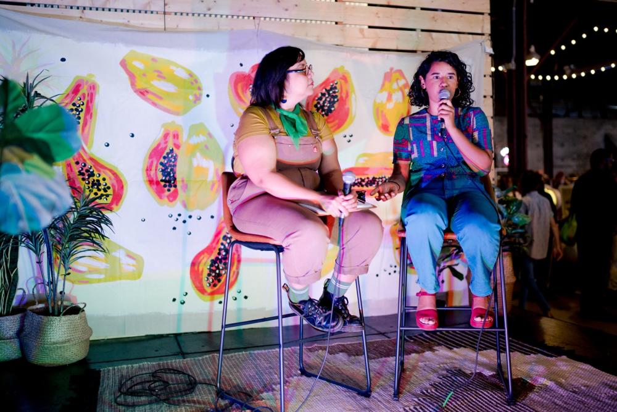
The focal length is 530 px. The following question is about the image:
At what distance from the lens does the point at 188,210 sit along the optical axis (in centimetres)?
353

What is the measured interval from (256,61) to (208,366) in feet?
6.62

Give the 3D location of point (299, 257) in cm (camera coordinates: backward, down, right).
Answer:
(-217, 21, -4)

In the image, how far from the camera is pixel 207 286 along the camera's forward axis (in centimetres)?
359

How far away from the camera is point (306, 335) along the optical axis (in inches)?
138

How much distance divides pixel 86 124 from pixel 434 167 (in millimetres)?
2144

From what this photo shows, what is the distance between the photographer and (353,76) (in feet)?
12.7

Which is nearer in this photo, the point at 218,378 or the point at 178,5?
the point at 218,378

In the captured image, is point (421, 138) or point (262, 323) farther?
point (262, 323)

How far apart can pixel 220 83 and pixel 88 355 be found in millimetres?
1894

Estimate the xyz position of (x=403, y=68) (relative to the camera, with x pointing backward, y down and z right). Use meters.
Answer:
(-4.00, -1.04, 0.72)

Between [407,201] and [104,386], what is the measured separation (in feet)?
5.67

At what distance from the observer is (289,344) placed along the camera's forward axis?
129 inches

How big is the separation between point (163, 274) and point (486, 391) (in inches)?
82.5

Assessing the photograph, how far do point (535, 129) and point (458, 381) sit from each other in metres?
19.1

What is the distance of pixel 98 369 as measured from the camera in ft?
9.30

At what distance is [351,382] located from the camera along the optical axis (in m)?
2.65

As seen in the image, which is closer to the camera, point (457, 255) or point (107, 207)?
point (107, 207)

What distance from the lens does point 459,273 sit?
405cm

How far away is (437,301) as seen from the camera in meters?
4.23

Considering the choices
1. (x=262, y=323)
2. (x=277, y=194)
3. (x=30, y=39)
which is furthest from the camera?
(x=262, y=323)

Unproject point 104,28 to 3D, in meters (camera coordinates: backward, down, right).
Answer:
(-3.28, -1.10, -1.27)

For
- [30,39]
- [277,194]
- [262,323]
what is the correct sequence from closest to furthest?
1. [277,194]
2. [30,39]
3. [262,323]
